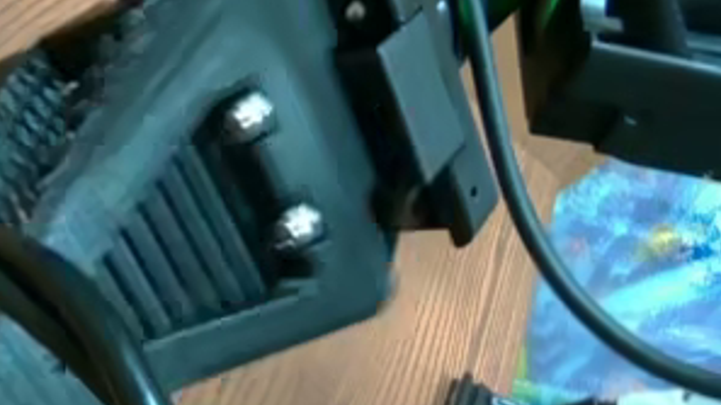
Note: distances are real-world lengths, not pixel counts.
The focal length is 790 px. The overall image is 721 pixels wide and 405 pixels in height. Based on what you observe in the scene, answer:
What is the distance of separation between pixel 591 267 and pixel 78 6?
0.712m

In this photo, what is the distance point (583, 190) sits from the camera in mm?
1003

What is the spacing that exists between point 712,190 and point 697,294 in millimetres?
140

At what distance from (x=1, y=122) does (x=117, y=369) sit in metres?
0.086

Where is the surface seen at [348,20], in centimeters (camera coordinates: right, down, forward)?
(-0.3, -3.1, 14.0)

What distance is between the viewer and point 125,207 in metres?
0.115

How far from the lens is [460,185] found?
15.2cm

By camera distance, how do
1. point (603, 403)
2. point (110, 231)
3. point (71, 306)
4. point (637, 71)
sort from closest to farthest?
point (71, 306) → point (110, 231) → point (637, 71) → point (603, 403)

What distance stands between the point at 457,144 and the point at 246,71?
0.045m

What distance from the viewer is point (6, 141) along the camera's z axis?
153 mm

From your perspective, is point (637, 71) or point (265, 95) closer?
point (265, 95)

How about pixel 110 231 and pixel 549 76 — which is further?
pixel 549 76

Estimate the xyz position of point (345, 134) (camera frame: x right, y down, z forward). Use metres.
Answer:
(-0.003, -0.011, 0.139)

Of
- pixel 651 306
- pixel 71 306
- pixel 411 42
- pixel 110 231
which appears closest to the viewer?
pixel 71 306

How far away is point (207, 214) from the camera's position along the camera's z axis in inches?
5.11

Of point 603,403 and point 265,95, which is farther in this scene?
point 603,403

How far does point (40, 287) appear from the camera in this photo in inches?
3.81

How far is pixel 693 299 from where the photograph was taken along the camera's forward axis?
1.032 m

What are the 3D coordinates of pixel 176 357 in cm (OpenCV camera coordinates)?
(-3.0, 2.5, 12.2)

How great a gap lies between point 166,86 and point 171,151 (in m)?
0.010

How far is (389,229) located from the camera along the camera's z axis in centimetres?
14.6

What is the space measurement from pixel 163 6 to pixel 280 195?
0.036m

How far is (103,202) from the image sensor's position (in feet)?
0.369
